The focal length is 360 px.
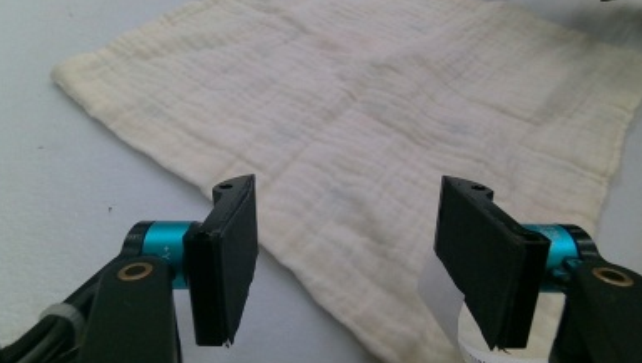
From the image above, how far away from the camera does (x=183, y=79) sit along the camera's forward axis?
0.719 ft

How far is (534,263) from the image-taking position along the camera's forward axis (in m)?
0.070

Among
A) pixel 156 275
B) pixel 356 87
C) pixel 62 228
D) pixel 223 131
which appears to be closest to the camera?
pixel 156 275

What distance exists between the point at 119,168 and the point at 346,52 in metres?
0.161

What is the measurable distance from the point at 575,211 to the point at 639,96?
12.9cm

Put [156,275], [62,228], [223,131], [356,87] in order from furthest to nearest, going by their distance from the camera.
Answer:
[356,87]
[223,131]
[62,228]
[156,275]

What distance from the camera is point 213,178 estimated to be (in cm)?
17.2

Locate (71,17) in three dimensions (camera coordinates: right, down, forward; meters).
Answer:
(-0.181, -0.118, 0.257)

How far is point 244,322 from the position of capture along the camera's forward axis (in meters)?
0.131

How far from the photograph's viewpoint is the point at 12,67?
0.709 feet

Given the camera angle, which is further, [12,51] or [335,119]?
[12,51]

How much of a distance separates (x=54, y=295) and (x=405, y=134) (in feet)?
0.575

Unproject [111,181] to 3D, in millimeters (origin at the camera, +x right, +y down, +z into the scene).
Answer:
(-98, 0, 167)

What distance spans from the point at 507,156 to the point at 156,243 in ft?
0.598

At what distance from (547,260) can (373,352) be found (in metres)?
0.073

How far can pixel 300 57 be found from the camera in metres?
0.242

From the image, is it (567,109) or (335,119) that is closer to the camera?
(335,119)

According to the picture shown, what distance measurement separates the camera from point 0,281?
0.436ft

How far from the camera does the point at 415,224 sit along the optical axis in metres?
0.164

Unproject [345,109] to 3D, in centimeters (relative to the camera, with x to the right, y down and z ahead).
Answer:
(1.4, -4.1, 21.1)

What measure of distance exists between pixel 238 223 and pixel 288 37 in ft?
0.680

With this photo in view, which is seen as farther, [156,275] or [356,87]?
[356,87]

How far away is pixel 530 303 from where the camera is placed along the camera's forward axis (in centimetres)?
7.3
